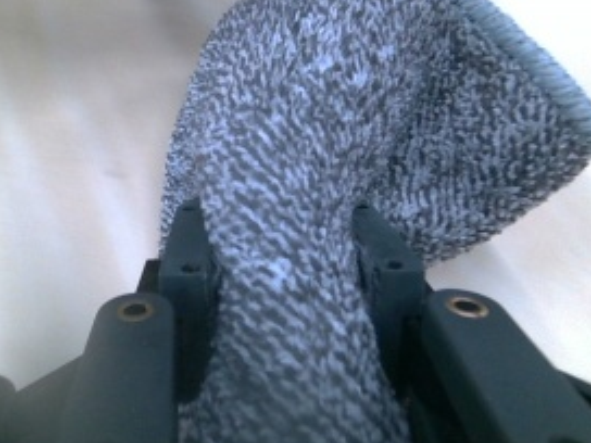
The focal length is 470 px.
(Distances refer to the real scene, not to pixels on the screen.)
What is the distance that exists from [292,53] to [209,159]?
0.028m

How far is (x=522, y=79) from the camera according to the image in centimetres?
9.9

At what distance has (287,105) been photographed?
92 mm

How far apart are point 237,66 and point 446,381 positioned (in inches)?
2.78

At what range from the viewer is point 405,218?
0.374 feet

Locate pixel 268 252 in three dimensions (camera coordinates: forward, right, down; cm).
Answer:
(7.9, -0.5, 0.5)

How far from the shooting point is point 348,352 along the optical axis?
7.3 centimetres

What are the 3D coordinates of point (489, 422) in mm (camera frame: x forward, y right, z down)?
(54, 20, 21)

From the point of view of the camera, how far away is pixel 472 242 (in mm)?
121

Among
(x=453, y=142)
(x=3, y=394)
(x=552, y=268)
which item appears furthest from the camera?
(x=552, y=268)

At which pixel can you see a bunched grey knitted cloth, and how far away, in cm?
(376, 131), 9.8 cm

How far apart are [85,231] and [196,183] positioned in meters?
0.073

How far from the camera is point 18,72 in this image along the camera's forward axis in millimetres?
170

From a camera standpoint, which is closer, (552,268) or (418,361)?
(418,361)

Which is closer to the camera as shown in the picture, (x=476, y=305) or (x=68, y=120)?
(x=476, y=305)

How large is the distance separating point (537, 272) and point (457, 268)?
29 millimetres

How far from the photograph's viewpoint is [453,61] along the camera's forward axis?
105 millimetres

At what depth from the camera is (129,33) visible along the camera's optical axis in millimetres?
179
